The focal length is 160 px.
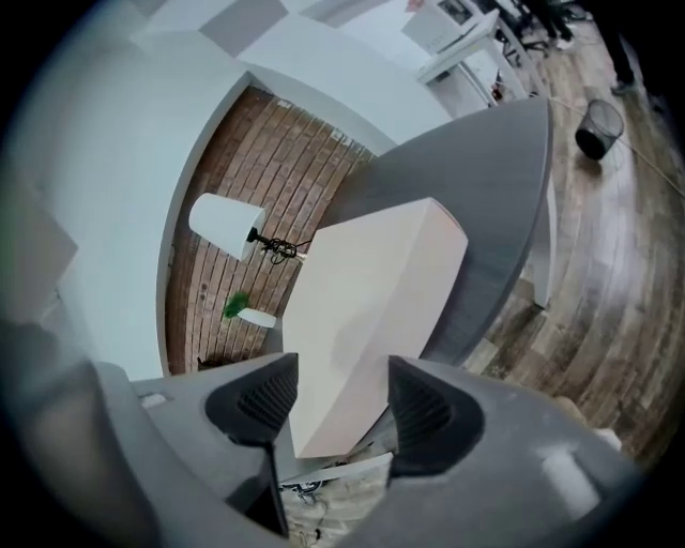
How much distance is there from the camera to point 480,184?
5.51 inches

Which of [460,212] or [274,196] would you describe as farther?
[274,196]

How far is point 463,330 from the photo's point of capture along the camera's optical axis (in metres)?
0.117

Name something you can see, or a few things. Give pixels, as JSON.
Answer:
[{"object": "board", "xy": [364, 311]}]

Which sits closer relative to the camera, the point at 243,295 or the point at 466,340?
the point at 466,340

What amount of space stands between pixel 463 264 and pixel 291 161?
0.858 metres

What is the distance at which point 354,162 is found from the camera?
29.90 inches

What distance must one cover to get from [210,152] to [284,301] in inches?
34.09

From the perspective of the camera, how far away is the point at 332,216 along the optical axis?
642 millimetres

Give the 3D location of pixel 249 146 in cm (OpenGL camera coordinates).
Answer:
(-44.8, 62.4, -59.9)

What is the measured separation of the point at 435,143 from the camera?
23.1 centimetres

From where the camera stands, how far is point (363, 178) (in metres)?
0.500

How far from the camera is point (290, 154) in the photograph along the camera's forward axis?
670 mm

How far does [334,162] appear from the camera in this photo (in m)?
0.736

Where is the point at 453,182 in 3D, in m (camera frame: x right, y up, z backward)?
(0.150, 0.124, -0.176)

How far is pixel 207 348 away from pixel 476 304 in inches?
56.45

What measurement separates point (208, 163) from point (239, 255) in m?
0.660

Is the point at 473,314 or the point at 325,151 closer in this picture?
the point at 473,314
